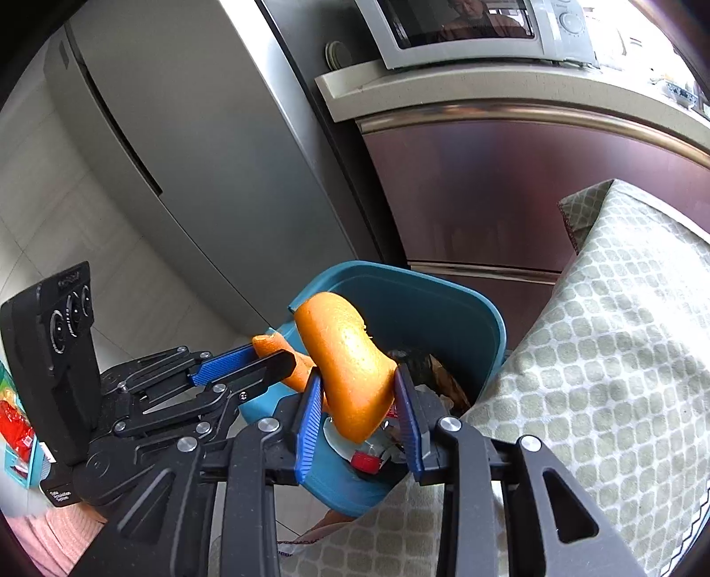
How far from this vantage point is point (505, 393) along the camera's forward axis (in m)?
0.101

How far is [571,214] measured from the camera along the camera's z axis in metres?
0.196

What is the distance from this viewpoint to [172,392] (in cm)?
14.3

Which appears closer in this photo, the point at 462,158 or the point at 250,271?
the point at 462,158

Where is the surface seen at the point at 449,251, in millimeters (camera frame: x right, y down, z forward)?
(188, -109, 518)

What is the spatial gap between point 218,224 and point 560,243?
2.367ft

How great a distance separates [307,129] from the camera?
0.335 m

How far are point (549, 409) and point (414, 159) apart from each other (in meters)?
0.405

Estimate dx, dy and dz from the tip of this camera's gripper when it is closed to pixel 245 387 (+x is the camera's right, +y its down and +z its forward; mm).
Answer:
(-60, 7, 3)

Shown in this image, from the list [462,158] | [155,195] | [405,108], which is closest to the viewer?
[405,108]

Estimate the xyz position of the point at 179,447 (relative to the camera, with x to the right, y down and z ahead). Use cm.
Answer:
(-5.4, 4.3, 6.1)

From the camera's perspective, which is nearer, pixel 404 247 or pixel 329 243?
pixel 329 243

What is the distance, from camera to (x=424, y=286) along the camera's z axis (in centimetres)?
23.2

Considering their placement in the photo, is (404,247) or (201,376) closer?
(201,376)

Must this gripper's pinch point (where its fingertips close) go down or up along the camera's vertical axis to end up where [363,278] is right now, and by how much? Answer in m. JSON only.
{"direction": "up", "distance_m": 0.064}

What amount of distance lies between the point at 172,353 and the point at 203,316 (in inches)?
46.77

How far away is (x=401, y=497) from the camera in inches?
3.56

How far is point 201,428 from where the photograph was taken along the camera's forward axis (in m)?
0.093

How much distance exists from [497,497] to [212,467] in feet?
0.323

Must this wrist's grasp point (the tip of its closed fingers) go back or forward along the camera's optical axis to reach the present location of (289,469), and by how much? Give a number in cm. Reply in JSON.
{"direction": "back", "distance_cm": 6.4}

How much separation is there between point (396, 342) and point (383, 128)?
320 mm

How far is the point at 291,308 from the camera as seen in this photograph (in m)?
0.268

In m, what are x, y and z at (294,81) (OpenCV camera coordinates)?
(-0.090, -0.331, 0.292)

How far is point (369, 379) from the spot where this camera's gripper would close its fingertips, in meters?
0.022

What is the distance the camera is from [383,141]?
1.226ft

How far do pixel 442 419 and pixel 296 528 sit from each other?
1.039 m

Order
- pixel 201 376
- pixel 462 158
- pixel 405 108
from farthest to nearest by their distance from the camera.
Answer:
pixel 462 158, pixel 405 108, pixel 201 376
